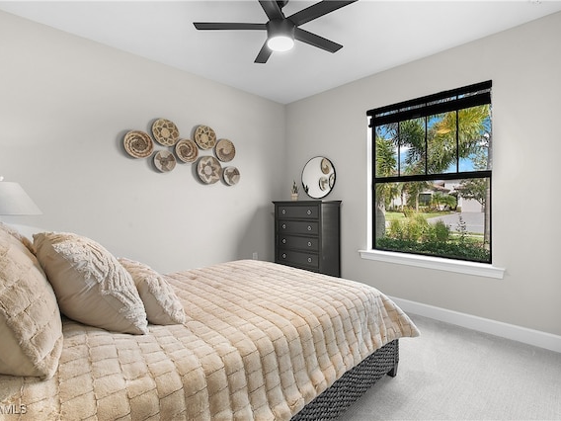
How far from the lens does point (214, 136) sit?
361 cm

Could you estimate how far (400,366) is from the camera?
2.15 metres

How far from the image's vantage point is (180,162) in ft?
10.9

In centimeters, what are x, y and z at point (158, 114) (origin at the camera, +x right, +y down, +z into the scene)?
(-129, -102, 316)

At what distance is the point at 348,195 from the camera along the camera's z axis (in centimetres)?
373

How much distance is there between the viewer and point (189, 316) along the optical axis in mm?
1431

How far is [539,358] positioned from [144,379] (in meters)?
2.77

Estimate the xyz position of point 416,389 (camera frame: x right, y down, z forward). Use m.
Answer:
(0.83, 1.10, 1.87)

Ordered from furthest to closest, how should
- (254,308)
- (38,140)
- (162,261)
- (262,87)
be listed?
(262,87), (162,261), (38,140), (254,308)

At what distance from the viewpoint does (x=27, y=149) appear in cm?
239

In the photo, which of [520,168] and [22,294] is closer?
[22,294]

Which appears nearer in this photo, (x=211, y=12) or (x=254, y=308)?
(x=254, y=308)

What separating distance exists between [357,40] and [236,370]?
2.82m

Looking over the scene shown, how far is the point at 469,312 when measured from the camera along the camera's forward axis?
9.31 ft

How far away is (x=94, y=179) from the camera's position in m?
2.74

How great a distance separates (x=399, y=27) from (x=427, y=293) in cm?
249

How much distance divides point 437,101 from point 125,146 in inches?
122

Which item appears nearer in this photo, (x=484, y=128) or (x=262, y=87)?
(x=484, y=128)

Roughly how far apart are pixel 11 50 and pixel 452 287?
4.29m

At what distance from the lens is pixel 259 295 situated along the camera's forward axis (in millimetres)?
1693

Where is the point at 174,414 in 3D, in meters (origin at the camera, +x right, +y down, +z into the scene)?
(-0.32, 0.61, 0.90)

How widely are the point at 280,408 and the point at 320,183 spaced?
3.11m

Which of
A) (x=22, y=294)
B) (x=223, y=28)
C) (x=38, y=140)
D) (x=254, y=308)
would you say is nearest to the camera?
(x=22, y=294)
